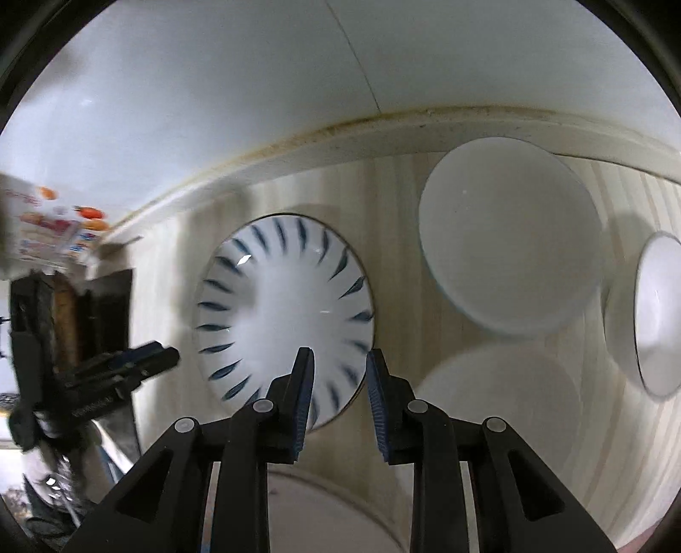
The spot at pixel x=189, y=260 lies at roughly 27.5 cm from the camera.
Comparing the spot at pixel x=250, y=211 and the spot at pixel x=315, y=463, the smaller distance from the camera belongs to the spot at pixel x=315, y=463.
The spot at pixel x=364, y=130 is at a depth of 16.9 cm.
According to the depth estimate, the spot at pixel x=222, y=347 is 23.6 cm from the camera.
